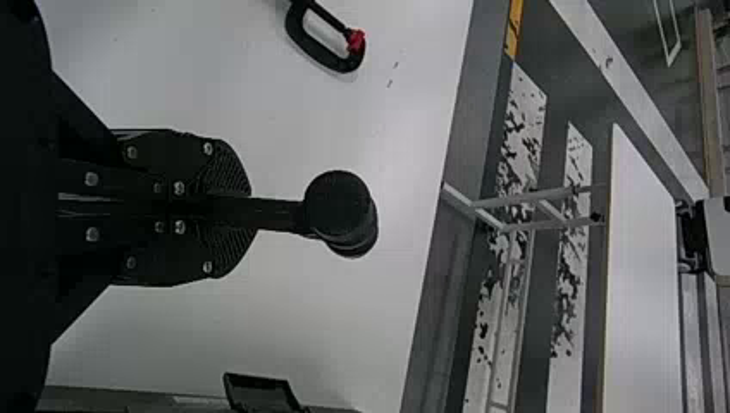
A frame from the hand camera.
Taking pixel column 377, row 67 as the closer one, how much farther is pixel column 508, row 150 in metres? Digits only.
1.55
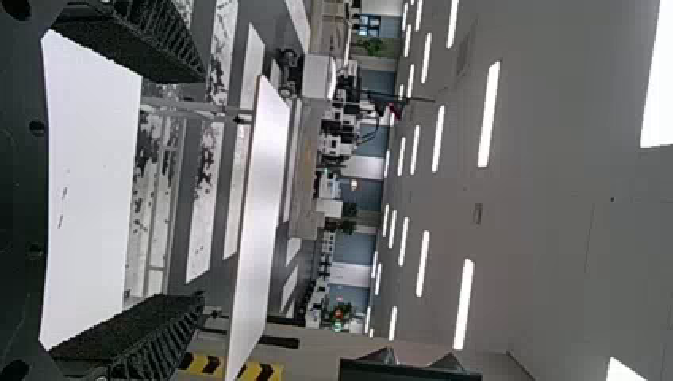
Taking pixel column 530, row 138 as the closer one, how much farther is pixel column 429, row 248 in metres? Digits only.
2.87
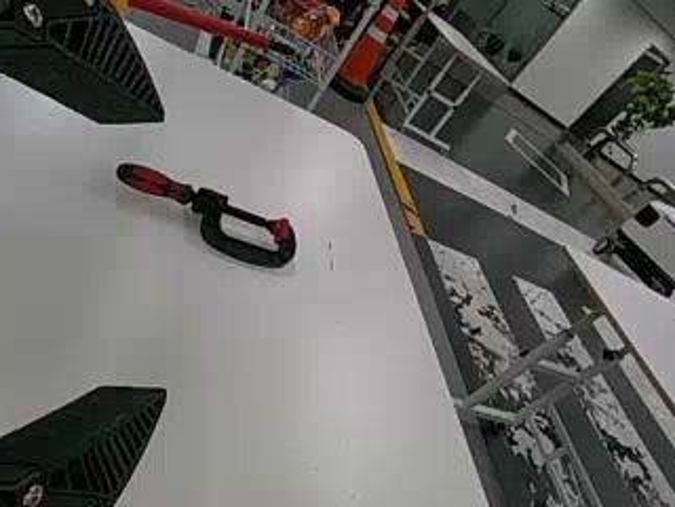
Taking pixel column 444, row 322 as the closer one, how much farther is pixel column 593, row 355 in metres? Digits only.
0.65
